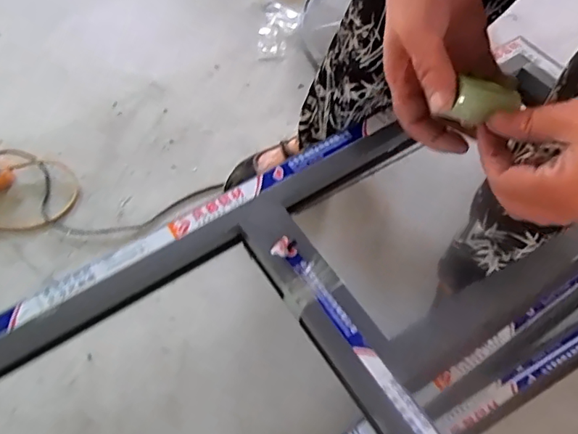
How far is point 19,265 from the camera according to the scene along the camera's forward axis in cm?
91.3

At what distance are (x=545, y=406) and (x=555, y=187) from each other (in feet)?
2.270

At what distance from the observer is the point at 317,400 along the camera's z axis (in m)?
0.840

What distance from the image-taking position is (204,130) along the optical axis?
3.664 feet

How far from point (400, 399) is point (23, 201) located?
2.725 ft

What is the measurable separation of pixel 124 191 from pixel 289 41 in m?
0.564

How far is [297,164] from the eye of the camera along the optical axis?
0.808 metres

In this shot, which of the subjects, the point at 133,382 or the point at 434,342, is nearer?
the point at 434,342

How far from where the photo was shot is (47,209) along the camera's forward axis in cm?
99.2

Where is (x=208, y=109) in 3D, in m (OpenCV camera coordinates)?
(-0.188, -0.249, 1.152)

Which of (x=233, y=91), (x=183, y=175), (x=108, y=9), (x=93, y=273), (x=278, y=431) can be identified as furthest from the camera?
(x=108, y=9)

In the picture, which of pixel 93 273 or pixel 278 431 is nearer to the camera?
pixel 93 273

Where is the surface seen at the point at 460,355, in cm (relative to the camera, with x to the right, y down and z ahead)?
(24.4, 19.8, 72.1)

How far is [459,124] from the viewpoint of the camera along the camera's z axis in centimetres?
34.9

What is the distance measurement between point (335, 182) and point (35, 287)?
0.591 meters

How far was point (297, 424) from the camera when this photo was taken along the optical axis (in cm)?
82.2

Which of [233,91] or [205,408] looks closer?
[205,408]

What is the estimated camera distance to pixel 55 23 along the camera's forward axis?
1.315 meters

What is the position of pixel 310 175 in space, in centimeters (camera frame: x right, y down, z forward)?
(3.3, -6.8, 81.3)

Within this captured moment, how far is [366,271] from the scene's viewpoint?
0.906 metres

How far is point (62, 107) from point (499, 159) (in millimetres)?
1102

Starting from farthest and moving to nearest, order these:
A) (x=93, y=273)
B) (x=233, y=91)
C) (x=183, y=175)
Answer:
(x=233, y=91) → (x=183, y=175) → (x=93, y=273)

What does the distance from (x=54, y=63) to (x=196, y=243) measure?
0.788 m
